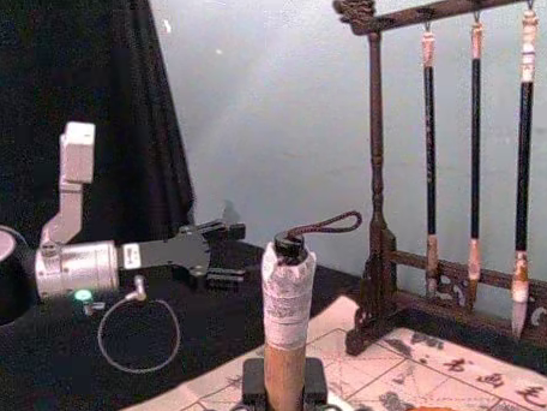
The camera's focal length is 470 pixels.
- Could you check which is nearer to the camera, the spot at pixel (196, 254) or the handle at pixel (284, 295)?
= handle at pixel (284, 295)
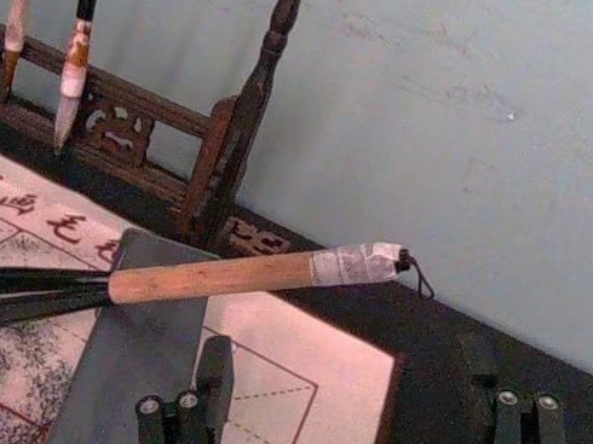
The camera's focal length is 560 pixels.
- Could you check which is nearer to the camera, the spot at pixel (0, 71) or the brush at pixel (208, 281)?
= brush at pixel (208, 281)
